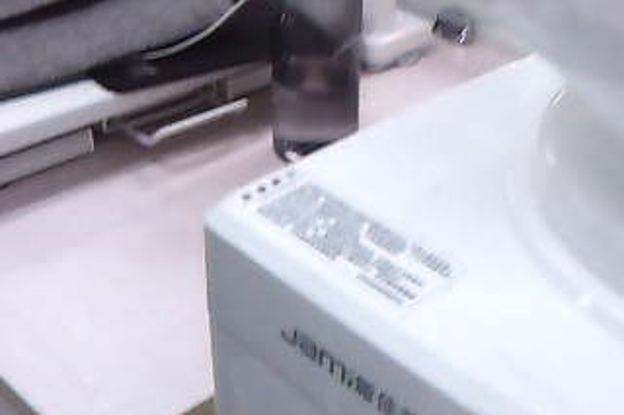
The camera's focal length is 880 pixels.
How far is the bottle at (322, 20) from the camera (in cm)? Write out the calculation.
Real span ≈ 6.0 cm
Edge pixels: (277, 20), (359, 20)
Span in pixels = 359 - 277 = 82 px
Depth = focal length * real span / span in pixels = 880 * 6.0 / 82 = 64.4 cm
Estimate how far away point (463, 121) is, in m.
0.344
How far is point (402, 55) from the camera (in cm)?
88.5
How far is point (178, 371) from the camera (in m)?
0.522
